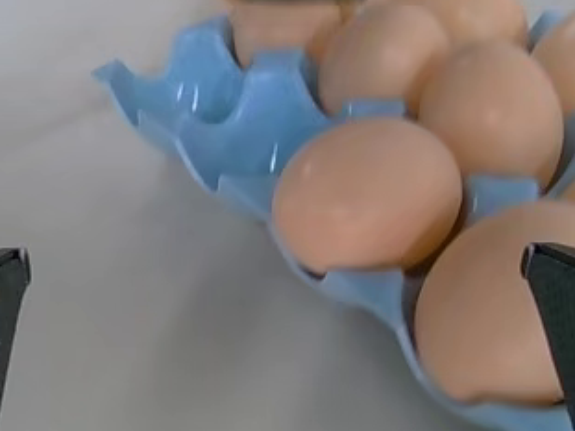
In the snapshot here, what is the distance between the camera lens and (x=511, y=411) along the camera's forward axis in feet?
0.495

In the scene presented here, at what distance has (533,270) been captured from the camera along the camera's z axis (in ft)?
0.344

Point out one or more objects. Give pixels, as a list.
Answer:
- light blue egg carton (217, 123)

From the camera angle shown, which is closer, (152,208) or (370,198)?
(370,198)

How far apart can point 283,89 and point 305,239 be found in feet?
0.157

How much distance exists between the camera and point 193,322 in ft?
0.703

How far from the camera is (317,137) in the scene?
0.205m

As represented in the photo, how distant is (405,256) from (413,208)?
0.041 ft

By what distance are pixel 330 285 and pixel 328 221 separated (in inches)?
0.73

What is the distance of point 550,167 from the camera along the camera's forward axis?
211 mm

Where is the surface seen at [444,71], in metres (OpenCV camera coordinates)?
(0.045, -0.042, 0.214)

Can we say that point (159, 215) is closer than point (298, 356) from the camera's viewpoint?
No

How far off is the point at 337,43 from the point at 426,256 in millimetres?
68

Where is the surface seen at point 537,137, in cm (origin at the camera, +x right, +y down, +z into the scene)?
(6.8, -2.1, 20.6)

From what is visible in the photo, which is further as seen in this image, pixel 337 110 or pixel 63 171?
pixel 63 171

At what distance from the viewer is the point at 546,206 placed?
0.573 feet

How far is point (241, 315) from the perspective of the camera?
216 mm

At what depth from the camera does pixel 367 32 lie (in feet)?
0.691
